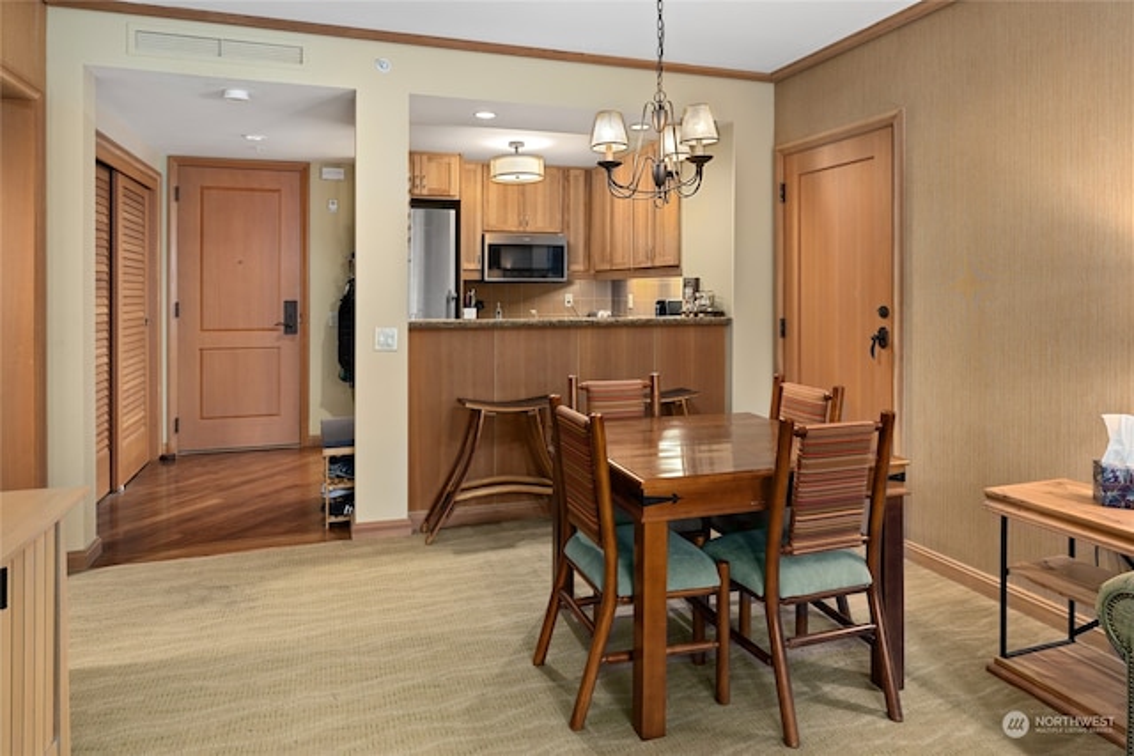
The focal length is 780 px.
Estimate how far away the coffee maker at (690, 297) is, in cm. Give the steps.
Edge pixels: (691, 276), (690, 314)
Real size ≈ 23.8 cm
Apparent size = √((691 − 690)² + (314 − 276)²) = 38 px
Depth = focal length × real size ÷ apparent size = 780 × 23.8 ÷ 38 = 488.5 cm
